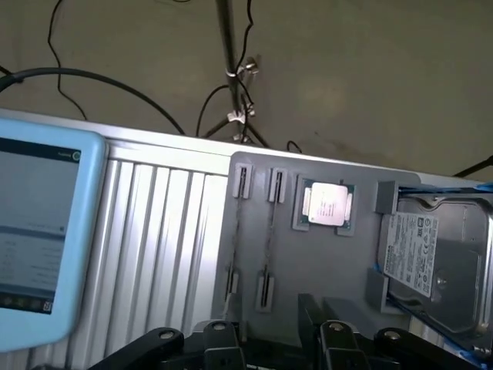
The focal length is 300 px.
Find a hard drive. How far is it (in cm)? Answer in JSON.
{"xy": [437, 267], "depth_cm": 22.1}
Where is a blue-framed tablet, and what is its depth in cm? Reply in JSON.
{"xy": [51, 165], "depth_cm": 30.3}
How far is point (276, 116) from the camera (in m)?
1.182
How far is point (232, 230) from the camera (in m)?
0.324
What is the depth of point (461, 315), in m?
0.193
